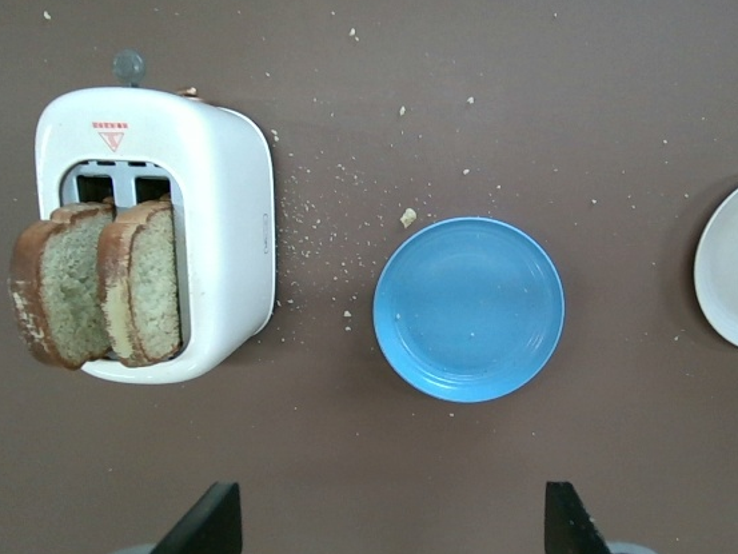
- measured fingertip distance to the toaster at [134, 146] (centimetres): 33
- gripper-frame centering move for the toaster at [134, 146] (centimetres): left 20, up 15
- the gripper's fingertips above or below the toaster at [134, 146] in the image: below
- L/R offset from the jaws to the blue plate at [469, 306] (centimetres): right 5
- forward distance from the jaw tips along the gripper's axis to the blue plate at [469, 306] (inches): 16
